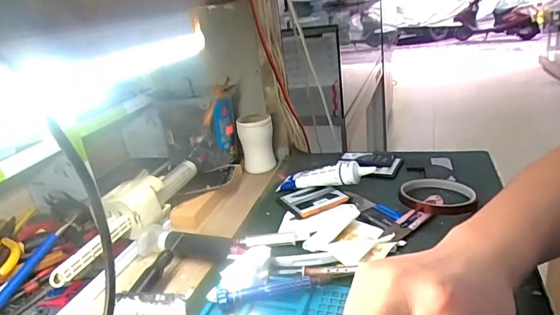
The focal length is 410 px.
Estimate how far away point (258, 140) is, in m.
0.626
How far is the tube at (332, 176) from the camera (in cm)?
54.7
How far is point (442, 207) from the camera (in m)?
0.479
